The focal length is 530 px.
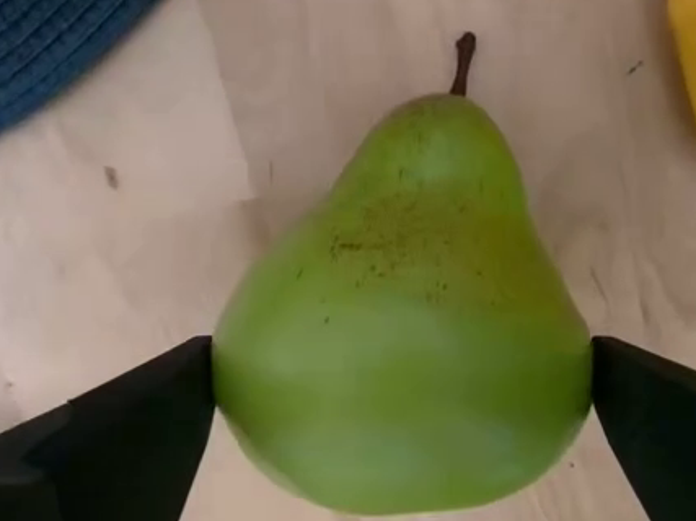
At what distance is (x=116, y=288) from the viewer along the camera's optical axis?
0.151 metres

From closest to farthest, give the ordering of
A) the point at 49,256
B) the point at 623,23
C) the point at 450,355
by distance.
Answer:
1. the point at 450,355
2. the point at 623,23
3. the point at 49,256

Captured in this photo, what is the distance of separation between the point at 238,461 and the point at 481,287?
0.349ft

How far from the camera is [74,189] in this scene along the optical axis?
0.477 feet

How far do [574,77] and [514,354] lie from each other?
7.8 centimetres

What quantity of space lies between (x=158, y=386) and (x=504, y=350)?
0.055 metres

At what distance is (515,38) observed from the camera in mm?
127

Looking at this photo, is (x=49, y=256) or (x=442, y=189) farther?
(x=49, y=256)

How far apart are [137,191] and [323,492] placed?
0.096 m

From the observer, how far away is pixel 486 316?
3.38 inches

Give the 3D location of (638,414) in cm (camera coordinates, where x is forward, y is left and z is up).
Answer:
(8.8, -5.0, -2.6)

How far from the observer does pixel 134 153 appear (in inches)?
5.59

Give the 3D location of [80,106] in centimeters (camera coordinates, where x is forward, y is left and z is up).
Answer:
(14.0, 7.0, 4.0)

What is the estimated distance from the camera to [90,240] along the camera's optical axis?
0.148 metres

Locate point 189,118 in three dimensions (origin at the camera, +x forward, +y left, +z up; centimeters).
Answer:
(13.8, 4.1, 3.7)

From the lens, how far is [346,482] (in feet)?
0.287

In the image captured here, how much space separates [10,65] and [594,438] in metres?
0.187

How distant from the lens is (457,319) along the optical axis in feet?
0.279

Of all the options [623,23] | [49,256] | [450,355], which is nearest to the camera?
[450,355]

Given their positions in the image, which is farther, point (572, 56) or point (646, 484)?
point (572, 56)

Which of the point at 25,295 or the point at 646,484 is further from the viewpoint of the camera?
the point at 25,295

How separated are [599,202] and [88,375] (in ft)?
0.497

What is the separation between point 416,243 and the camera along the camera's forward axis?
8.9 cm
